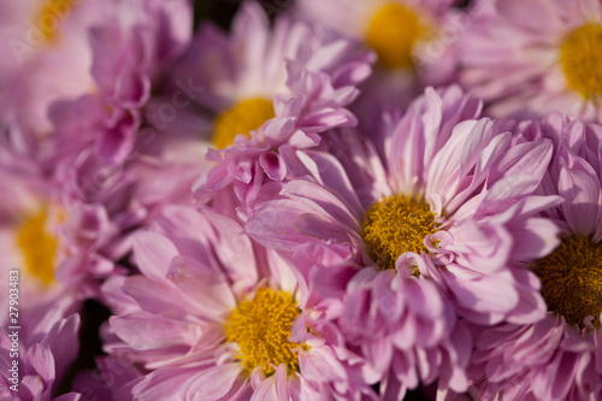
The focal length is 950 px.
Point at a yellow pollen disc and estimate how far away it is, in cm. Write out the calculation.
Pixel: (265, 331)
Edge pixels: (264, 289), (266, 375)
Size in pixels = sqrt((266 - 264)^2 + (375 - 289)^2) = 86 px
True size ≈ 1.4 cm
Depth = focal length * true size / size in pixels = 950 * 1.4 / 86 = 15.5 cm
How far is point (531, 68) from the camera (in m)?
0.19
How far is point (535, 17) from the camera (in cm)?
18.2
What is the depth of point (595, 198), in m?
0.15
